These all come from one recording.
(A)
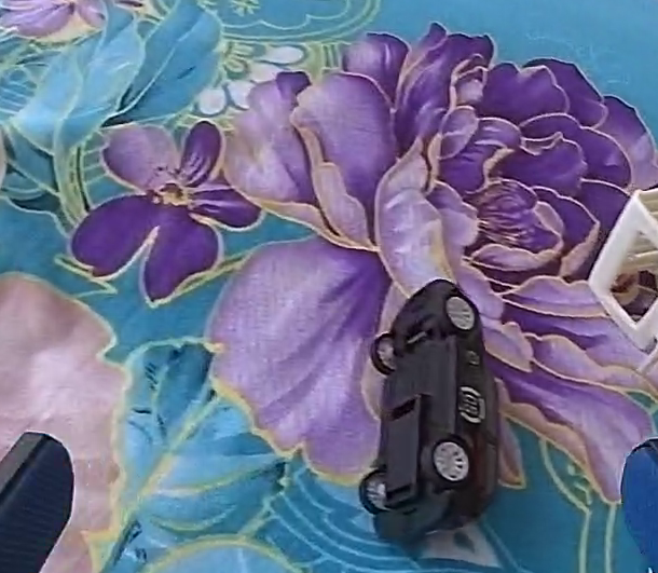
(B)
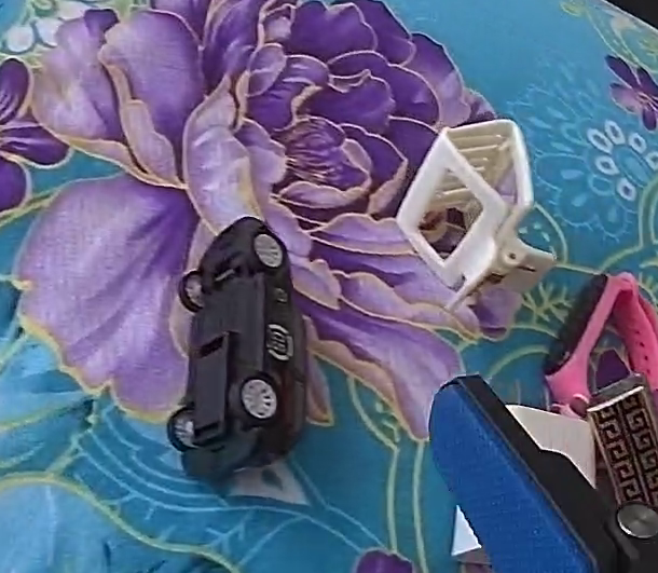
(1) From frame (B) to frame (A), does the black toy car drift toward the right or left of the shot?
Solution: right
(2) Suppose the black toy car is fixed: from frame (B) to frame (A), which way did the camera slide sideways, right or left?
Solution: left
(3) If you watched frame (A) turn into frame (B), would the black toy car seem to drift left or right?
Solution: left
